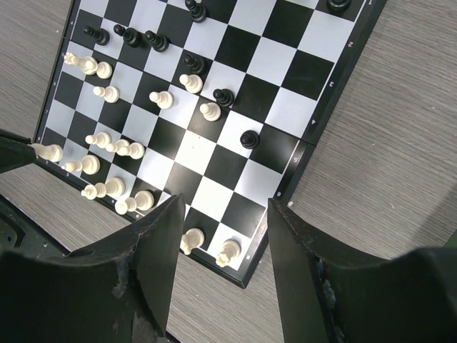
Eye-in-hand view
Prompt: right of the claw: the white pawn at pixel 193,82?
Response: no

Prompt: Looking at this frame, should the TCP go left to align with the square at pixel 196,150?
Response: yes

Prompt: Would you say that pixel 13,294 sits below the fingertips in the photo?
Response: yes

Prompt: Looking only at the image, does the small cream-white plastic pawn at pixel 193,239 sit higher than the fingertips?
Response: no

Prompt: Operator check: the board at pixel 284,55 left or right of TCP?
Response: right

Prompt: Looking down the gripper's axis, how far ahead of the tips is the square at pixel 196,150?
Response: about 9.3 centimetres

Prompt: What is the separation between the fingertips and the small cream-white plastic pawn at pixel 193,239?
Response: about 10.7 centimetres

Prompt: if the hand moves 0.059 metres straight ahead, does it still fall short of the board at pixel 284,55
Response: yes

